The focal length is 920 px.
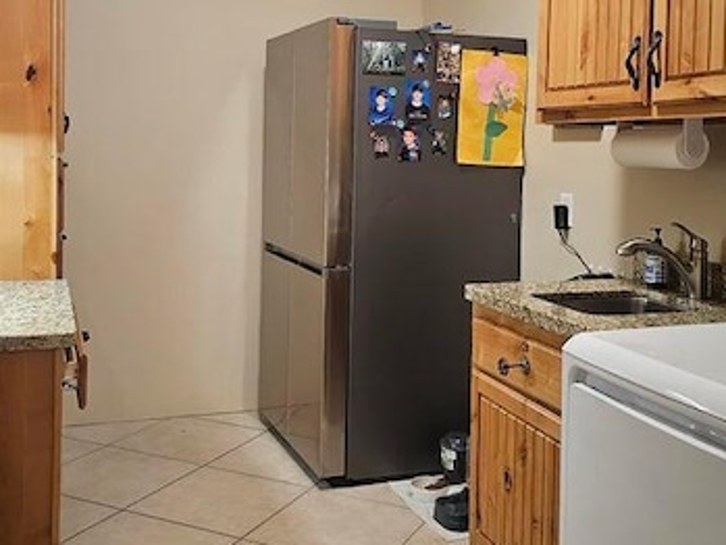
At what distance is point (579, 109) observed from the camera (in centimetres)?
249

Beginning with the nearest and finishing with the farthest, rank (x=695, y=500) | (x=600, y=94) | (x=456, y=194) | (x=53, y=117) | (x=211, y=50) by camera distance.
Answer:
(x=695, y=500) → (x=600, y=94) → (x=53, y=117) → (x=456, y=194) → (x=211, y=50)

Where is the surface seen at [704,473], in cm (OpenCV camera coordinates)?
(55, 32, 150)

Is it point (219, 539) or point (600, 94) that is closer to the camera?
point (600, 94)

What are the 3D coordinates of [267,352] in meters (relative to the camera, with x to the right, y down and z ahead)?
(-0.43, 0.35, 4.15)

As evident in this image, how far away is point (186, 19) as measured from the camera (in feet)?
13.2

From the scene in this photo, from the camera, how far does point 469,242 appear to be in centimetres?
349

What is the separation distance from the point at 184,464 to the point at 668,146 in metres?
2.27

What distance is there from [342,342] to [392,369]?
8.7 inches

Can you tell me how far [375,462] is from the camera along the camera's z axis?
11.4 ft

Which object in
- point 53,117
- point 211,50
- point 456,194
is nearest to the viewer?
point 53,117

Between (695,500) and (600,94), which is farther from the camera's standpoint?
(600,94)

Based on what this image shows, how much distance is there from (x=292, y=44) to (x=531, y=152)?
1.06 meters

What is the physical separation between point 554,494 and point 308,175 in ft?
5.43

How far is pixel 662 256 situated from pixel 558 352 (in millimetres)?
565

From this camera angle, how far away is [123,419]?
4.18 meters

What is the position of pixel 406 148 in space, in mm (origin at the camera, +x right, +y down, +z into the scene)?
(161, -457, 3342)

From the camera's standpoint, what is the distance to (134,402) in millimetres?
4185

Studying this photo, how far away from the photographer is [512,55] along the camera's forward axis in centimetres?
346

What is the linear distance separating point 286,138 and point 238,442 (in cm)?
130

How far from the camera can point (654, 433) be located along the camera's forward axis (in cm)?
161

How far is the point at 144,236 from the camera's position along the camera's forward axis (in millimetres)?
4090

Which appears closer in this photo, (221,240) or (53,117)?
(53,117)
